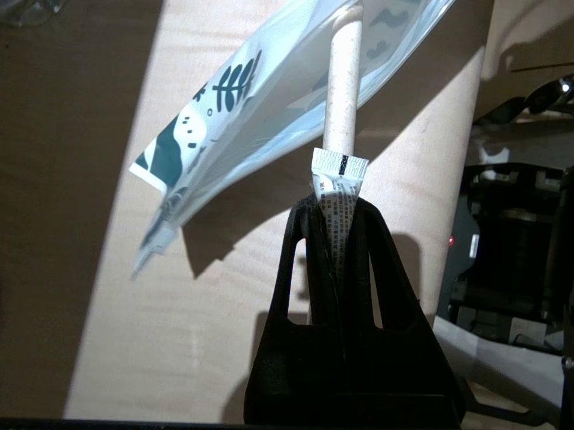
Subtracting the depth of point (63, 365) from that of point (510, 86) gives 64.5 centimetres.
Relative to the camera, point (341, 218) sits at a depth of 10.6 centimetres.
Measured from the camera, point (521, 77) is 89.0 centimetres away.
